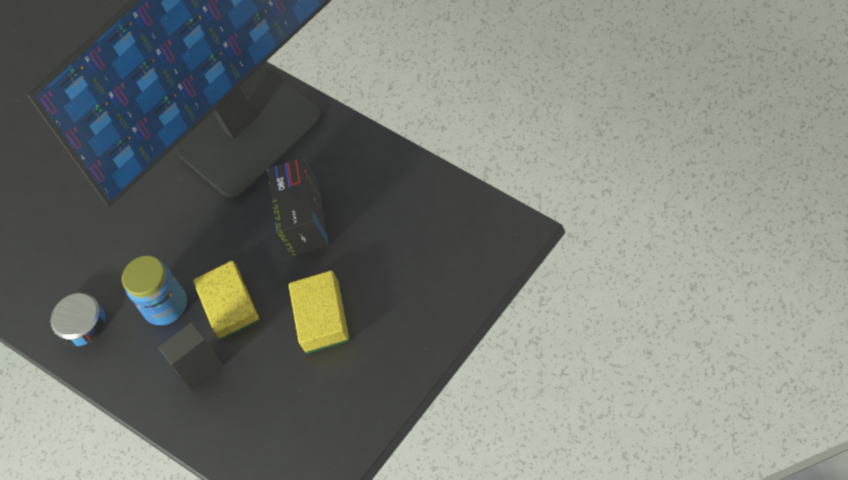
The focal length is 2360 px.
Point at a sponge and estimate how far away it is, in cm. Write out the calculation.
Position in the image: (319, 312)
Edge pixels: (312, 276), (325, 347)
Apparent size = sqrt((325 - 312)^2 + (347 - 276)^2) = 72 px
True size ≈ 12.0 cm
Depth = focal length * true size / apparent size = 2360 * 12.0 / 72 = 393.3 cm
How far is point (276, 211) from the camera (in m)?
3.801
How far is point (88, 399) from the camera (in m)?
3.815
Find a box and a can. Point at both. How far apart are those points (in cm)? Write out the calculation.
Box: at (191, 356), depth ≈ 371.1 cm
Can: at (77, 319), depth ≈ 385.3 cm
Offset in the image plane ≈ 20.7 cm
Depth offset = 385.3 - 371.1 = 14.2 cm
Total distance = sqrt(offset in the image plane^2 + depth offset^2) = sqrt(20.7^2 + 14.2^2) = 25.1 cm
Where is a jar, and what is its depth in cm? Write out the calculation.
Position in the image: (154, 290)
Edge pixels: (133, 261), (175, 319)
Apparent size = sqrt((175 - 133)^2 + (319 - 261)^2) = 72 px
True size ≈ 12.1 cm
Depth = focal length * true size / apparent size = 2360 * 12.1 / 72 = 396.6 cm
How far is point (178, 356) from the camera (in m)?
3.698
